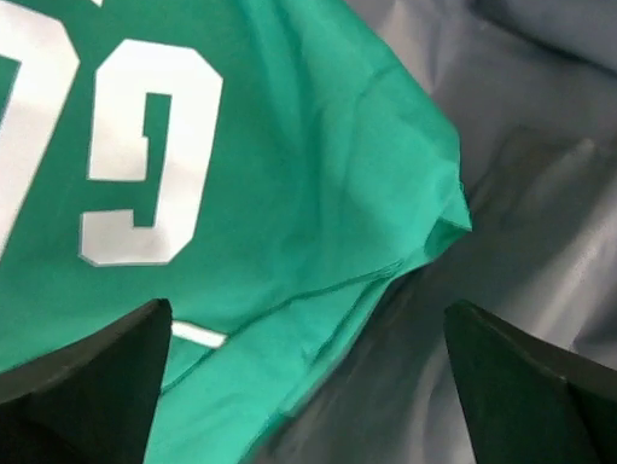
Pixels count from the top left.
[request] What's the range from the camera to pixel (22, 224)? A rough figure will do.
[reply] About 14 centimeters
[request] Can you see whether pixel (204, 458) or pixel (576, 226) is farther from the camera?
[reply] Pixel (204, 458)
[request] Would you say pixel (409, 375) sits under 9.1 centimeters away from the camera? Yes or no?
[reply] No
